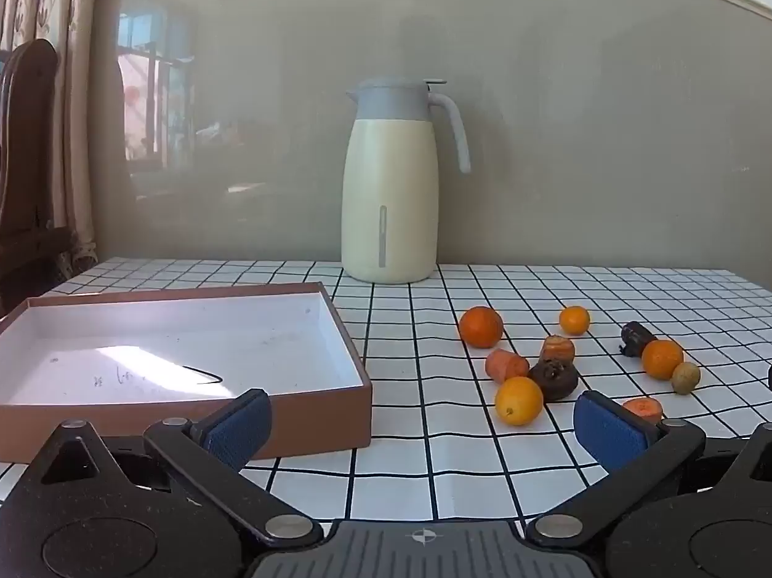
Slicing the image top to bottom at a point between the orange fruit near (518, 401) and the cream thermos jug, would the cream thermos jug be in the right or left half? left
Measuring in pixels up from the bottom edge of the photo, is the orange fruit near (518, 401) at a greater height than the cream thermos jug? no
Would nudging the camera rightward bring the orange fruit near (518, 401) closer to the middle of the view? yes
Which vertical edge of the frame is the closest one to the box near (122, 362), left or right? left
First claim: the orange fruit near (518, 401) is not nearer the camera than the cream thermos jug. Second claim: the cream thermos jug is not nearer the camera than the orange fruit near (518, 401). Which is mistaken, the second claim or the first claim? the first claim
